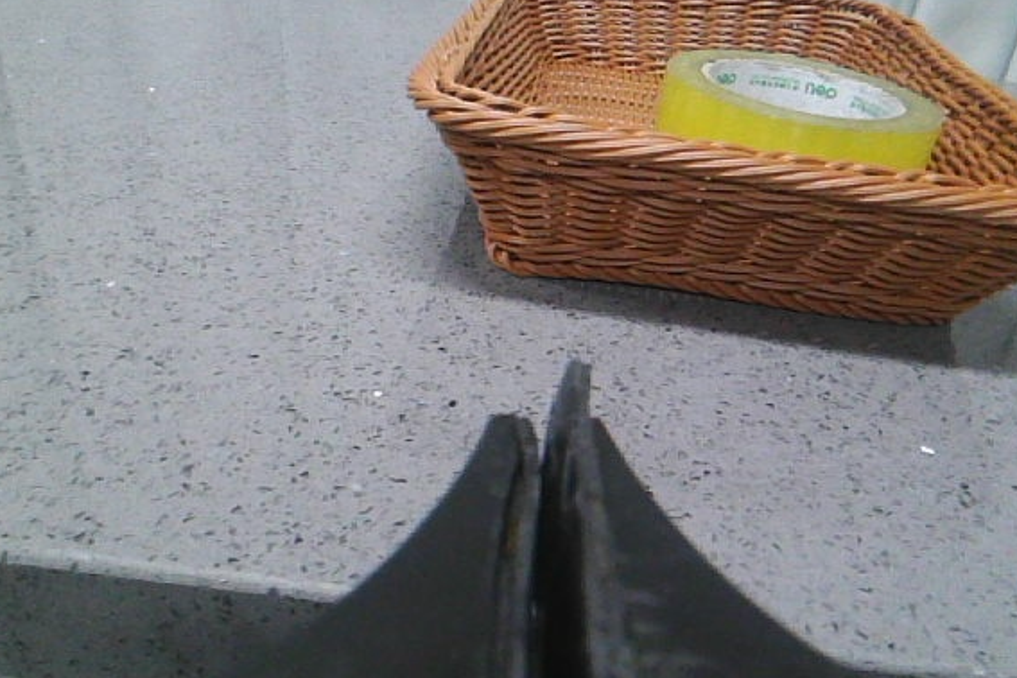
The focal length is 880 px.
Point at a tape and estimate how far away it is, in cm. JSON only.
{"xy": [797, 86], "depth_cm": 39.9}
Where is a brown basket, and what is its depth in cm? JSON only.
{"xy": [538, 86], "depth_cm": 49.4}
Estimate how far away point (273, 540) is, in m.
0.195
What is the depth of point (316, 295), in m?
0.290
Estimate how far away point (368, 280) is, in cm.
30.3
